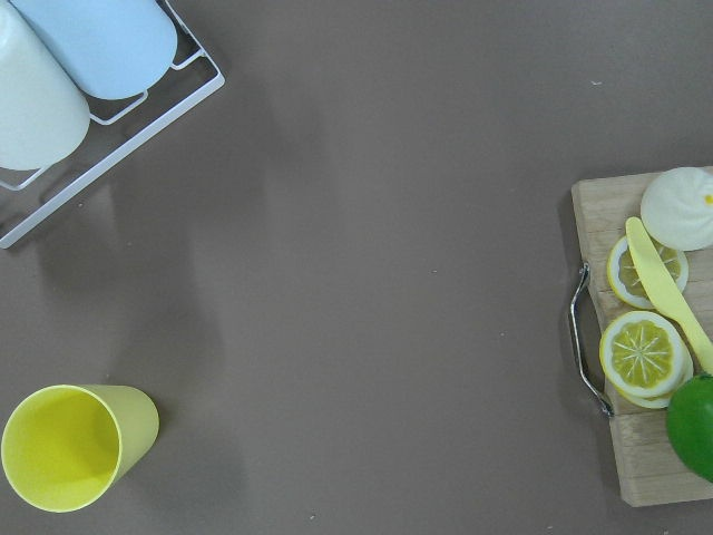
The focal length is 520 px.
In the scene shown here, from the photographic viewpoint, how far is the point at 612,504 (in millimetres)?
378

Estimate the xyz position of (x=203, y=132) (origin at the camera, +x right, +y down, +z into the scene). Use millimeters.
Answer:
(-124, -112, 420)

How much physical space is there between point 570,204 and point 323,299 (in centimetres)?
20.6

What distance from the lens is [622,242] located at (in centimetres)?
37.9

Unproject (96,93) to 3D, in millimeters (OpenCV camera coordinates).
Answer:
(-168, -114, 333)

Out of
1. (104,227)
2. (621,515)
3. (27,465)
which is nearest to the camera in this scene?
(27,465)

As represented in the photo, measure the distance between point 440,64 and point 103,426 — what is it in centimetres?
38.9

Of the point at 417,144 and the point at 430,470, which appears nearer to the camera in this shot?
the point at 430,470

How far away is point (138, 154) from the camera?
419mm

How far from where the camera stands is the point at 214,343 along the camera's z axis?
0.40 meters

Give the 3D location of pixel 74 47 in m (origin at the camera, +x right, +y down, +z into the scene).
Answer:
(-0.164, -0.130, 0.300)

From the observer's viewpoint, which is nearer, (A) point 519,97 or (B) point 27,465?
(B) point 27,465

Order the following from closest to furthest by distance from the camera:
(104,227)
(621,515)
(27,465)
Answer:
(27,465) < (621,515) < (104,227)

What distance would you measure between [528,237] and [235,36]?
289 millimetres

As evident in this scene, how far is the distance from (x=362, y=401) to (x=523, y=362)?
0.409 feet

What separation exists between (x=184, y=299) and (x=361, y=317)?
0.456 feet

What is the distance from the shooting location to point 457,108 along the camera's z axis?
0.41m

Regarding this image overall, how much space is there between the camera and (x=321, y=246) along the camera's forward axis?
1.332 ft

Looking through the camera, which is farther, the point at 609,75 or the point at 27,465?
the point at 609,75

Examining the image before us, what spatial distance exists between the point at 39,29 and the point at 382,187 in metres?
0.24

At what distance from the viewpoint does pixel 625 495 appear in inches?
14.59

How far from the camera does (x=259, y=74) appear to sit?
424mm

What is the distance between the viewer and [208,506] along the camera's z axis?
38.7cm
